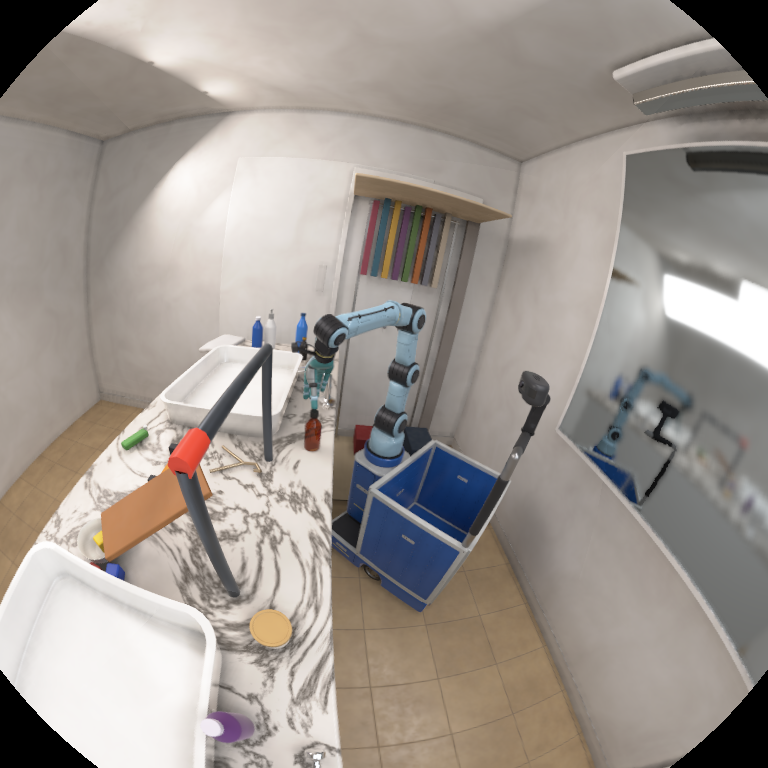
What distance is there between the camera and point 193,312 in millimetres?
1941

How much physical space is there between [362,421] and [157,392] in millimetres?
2029

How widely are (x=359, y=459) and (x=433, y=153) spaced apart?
2172mm

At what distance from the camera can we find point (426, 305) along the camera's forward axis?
7.133ft

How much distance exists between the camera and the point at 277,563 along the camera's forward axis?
1.662 feet

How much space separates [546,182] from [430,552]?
2338 millimetres

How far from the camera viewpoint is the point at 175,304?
188.4 centimetres

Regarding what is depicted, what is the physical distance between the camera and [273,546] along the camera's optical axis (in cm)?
54.4

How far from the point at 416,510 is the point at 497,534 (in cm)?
67.0

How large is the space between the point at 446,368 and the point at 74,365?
11.706 feet

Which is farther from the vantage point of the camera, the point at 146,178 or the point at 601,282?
the point at 146,178

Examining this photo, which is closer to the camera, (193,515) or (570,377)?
(193,515)

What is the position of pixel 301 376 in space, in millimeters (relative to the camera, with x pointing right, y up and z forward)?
(-408, 37, 1386)

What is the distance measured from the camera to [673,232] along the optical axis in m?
0.605

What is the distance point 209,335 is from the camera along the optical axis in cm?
204.3

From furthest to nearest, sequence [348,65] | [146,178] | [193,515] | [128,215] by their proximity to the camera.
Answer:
[128,215]
[146,178]
[348,65]
[193,515]

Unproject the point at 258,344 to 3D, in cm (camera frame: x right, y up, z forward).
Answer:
(-73.9, 23.3, 157.9)

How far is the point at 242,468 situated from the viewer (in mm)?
743

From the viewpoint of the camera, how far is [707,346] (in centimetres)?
52.6

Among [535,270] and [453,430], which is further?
[453,430]

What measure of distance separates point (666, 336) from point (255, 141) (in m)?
2.700

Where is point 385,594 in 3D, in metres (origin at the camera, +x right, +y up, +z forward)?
(0.008, -1.131, 1.264)

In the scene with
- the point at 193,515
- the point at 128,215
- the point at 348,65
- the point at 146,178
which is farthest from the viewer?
the point at 128,215
